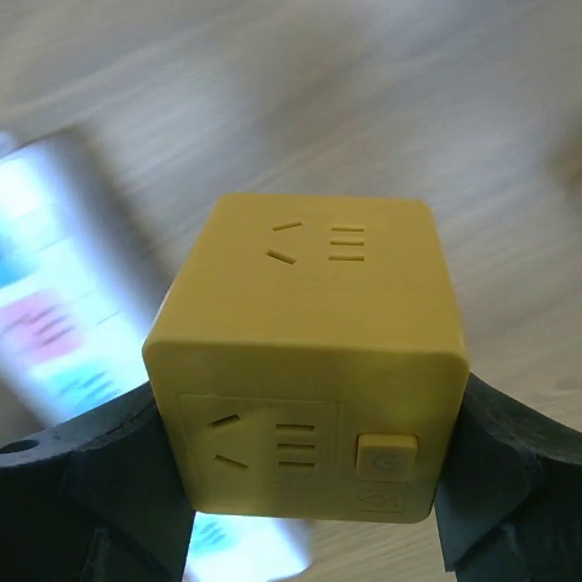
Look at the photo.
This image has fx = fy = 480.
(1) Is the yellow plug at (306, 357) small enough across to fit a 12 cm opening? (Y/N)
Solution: Y
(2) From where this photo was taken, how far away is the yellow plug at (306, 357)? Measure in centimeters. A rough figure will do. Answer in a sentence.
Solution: The yellow plug at (306, 357) has a depth from the camera of 8 cm.
